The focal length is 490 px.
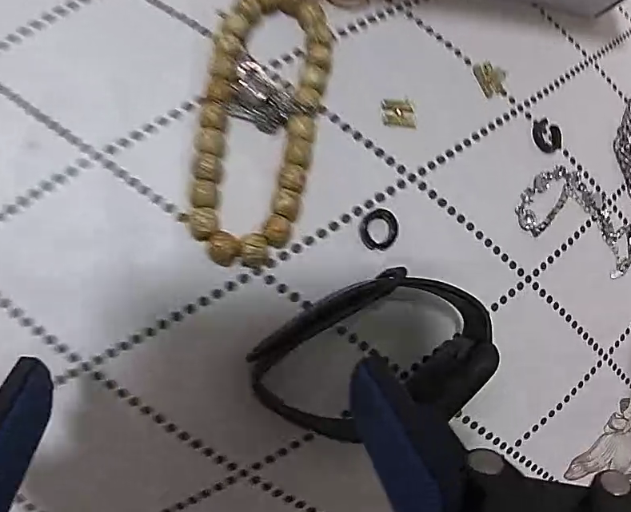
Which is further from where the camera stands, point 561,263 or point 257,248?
point 561,263

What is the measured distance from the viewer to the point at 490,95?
182 millimetres

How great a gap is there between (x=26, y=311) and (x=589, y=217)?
0.224 meters

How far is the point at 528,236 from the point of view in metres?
0.183

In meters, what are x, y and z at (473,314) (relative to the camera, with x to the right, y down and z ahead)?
(0.054, 0.020, 0.159)

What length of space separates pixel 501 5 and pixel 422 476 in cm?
19.2

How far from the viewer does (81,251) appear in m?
0.141

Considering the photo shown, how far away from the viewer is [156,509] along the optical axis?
0.143 metres

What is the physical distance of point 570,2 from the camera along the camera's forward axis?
19.0 cm

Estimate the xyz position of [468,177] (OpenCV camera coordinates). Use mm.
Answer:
(58, -28, 176)

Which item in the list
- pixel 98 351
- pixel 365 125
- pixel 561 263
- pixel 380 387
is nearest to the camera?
pixel 380 387

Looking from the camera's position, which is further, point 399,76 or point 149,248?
point 399,76

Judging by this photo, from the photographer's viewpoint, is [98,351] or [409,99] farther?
[409,99]

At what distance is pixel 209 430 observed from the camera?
0.490 feet

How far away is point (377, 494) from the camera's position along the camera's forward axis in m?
0.163

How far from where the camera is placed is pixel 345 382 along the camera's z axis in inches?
6.35

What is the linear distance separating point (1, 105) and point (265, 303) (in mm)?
112

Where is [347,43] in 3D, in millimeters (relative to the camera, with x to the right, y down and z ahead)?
(14, -76, 167)

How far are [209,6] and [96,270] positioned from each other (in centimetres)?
10.0

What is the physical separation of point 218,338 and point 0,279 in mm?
74

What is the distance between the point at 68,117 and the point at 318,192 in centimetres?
8.7

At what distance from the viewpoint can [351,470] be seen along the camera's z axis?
0.529 ft

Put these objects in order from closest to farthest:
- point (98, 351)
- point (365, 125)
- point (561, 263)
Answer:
point (98, 351) → point (365, 125) → point (561, 263)
